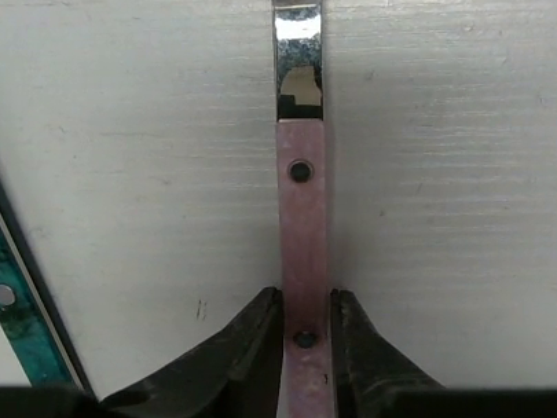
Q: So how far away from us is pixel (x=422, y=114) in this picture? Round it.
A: about 13 centimetres
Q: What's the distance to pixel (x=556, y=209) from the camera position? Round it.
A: about 13 centimetres
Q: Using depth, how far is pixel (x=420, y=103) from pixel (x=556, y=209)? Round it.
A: about 4 centimetres
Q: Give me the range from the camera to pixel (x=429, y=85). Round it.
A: about 13 centimetres
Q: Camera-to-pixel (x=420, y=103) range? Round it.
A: about 13 centimetres
